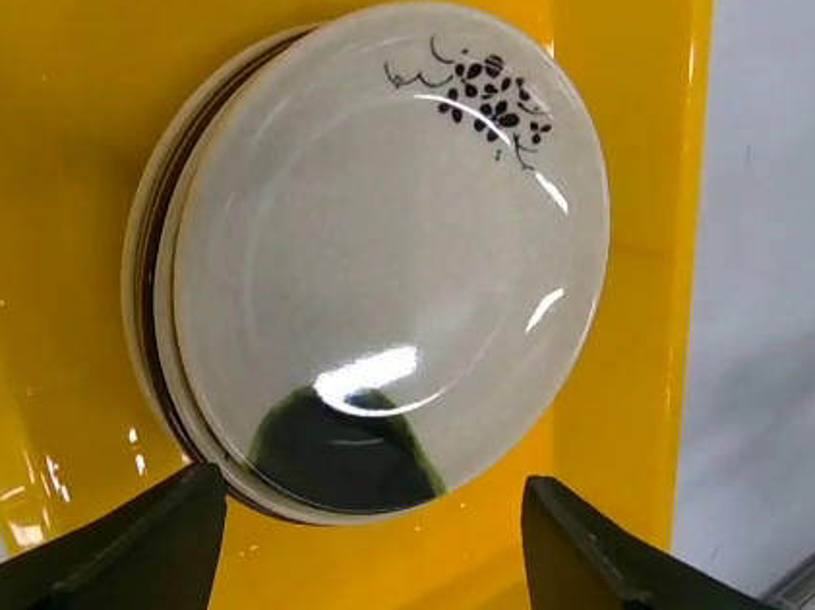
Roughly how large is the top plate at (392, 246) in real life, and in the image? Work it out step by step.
Physical size ~ 14.8 cm
Opposite edges: (227, 449), (550, 63)
Apparent size = sqrt((550 - 227)**2 + (449 - 63)**2) = 503 px
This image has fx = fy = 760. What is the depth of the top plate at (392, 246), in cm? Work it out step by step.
Distance from the camera = focal length * physical size / apparent size = 760 * 14.8 / 503 = 22.4 cm
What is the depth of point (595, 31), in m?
0.272
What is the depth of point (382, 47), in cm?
19.9
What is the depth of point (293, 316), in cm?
22.1
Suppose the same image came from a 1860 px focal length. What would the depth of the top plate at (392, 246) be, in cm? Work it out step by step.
Distance from the camera = focal length * physical size / apparent size = 1860 * 14.8 / 503 = 54.7 cm
